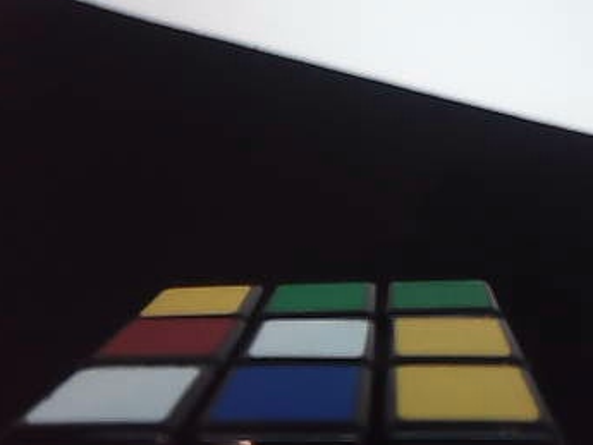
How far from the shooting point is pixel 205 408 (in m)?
0.090

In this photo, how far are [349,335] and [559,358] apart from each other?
0.598 ft

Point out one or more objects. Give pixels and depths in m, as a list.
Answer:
- cube [298, 440]: 0.081 m

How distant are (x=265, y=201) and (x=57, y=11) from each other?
128mm

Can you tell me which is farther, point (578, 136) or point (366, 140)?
point (366, 140)

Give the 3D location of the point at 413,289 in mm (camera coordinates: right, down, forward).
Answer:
(20, 11, 130)

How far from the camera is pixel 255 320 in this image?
11.8 cm

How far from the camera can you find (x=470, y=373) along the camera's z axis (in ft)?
0.311

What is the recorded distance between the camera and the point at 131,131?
1.070ft

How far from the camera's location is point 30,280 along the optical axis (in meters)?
0.324

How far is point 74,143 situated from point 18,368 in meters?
0.091

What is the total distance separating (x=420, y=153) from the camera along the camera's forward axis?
294mm

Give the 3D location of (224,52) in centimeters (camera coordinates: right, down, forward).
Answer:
(-2.9, -7.0, 32.3)

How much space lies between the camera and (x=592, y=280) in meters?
0.269

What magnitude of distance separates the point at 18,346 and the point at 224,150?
0.109 metres

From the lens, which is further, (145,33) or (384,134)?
(145,33)

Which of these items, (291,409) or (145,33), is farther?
(145,33)

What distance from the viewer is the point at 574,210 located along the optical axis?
275 millimetres
